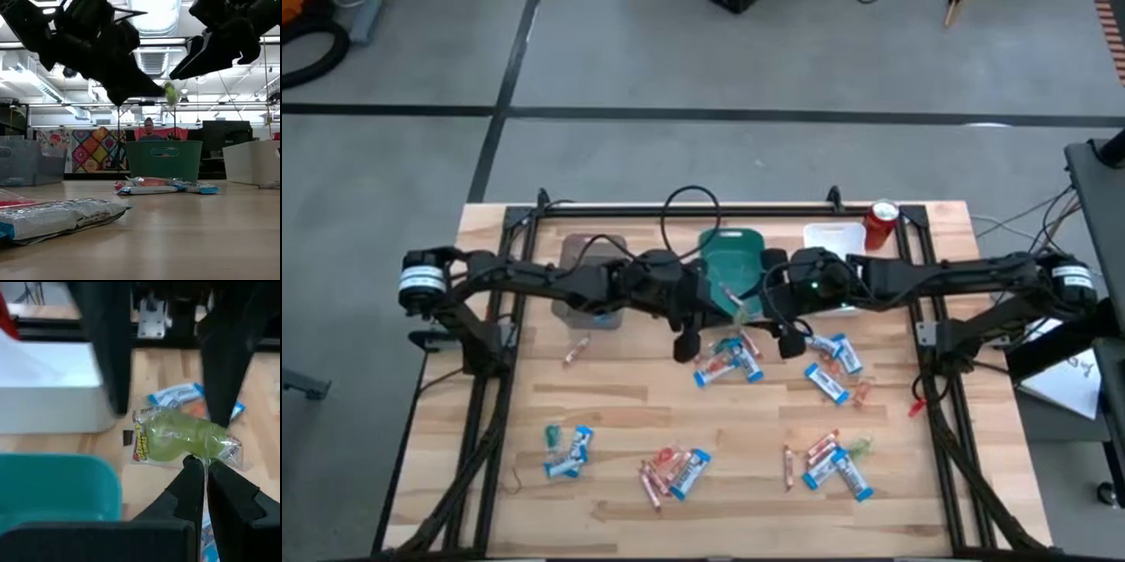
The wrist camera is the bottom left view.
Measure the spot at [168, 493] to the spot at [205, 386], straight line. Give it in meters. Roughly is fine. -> 0.07
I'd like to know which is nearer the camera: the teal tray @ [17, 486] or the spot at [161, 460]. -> spot at [161, 460]
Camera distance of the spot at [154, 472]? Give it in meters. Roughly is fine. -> 0.30
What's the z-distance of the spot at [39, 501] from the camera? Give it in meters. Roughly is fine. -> 0.25
